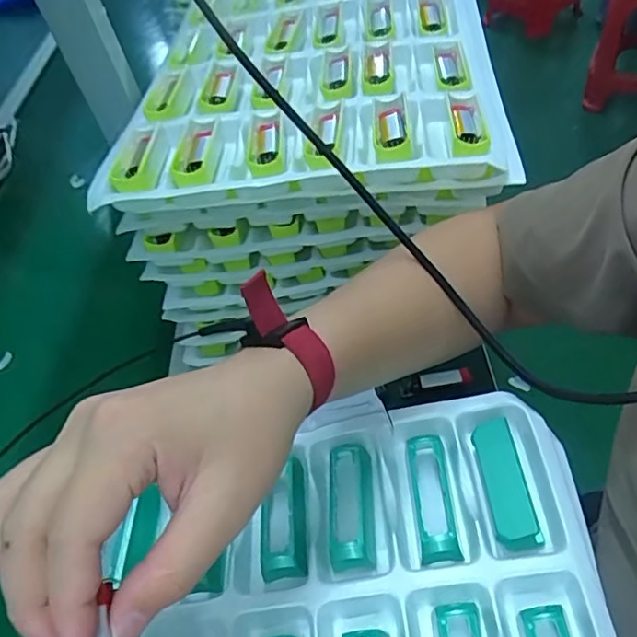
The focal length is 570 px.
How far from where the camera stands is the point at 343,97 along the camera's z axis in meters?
0.51

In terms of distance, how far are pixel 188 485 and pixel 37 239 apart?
1.15 meters

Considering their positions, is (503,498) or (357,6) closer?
(503,498)

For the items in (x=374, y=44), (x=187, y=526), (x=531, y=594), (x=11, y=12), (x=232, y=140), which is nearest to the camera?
(x=187, y=526)

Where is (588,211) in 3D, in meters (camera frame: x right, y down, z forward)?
(0.156, -0.061, 0.322)

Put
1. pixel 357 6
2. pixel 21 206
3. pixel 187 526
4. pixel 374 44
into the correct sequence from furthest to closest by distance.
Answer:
pixel 21 206
pixel 357 6
pixel 374 44
pixel 187 526

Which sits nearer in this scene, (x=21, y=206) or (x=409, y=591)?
(x=409, y=591)

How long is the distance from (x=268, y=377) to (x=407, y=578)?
0.15 m

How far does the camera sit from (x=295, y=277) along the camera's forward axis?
540 mm

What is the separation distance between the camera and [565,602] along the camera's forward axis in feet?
0.95

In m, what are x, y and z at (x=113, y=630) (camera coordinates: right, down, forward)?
(-0.077, 0.118, 0.211)

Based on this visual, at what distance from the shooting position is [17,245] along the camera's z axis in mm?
1211

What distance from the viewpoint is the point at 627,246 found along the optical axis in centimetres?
30.0

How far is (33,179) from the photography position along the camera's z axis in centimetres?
118.9

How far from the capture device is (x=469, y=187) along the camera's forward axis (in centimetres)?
43.9

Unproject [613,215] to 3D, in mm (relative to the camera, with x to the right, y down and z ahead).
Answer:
(163, -56, 307)

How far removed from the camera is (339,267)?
1.745 ft

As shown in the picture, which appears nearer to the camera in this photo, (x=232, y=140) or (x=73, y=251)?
(x=232, y=140)

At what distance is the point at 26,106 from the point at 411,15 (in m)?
0.95

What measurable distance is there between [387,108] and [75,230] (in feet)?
3.13

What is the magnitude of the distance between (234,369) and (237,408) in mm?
29

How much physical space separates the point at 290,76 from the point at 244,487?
1.541ft

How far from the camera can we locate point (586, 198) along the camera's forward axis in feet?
1.08
